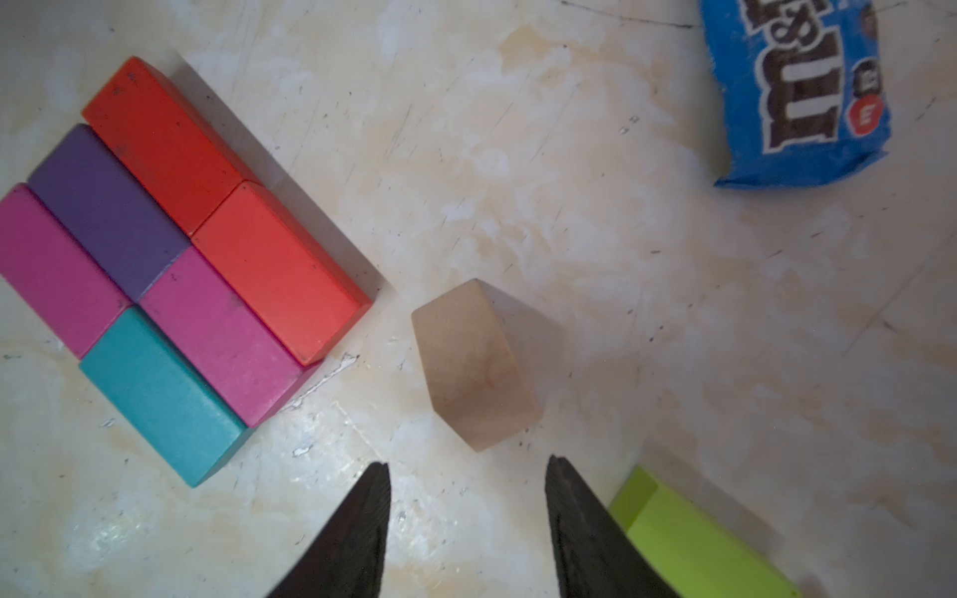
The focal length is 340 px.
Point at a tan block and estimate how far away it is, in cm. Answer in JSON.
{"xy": [483, 399], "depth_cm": 10.9}
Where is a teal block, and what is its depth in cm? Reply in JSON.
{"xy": [134, 364], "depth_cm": 12.2}
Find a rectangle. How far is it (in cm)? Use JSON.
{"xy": [197, 310], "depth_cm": 12.1}
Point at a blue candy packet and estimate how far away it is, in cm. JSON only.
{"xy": [795, 61], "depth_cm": 11.3}
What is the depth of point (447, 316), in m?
0.125
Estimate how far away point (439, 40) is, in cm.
13.4
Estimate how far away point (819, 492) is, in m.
0.129
